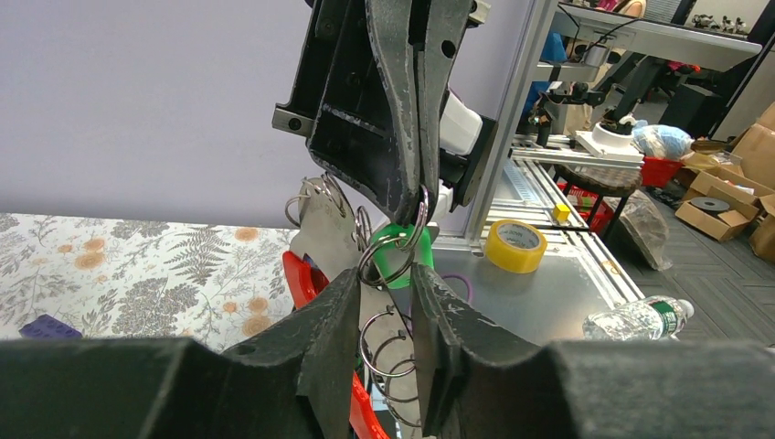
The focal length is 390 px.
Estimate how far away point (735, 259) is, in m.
2.38
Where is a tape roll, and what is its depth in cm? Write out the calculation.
Pixel: (514, 247)
Endpoints: (487, 237), (542, 255)
Apparent size = √((542 − 487)² + (255 − 237)²) = 58 px
Actual size ≈ 10.1 cm
Depth = focal length × actual size ÷ apparent size = 390 × 10.1 ÷ 58 = 67.9 cm
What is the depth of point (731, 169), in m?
2.90
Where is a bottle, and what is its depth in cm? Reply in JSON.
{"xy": [650, 319], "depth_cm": 57.7}
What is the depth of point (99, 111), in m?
0.61
